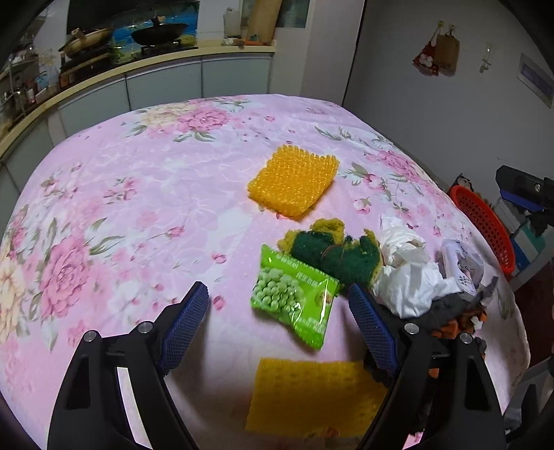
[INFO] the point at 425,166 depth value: 166 centimeters
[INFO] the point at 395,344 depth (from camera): 6 centimeters
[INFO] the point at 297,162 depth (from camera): 20 centimeters
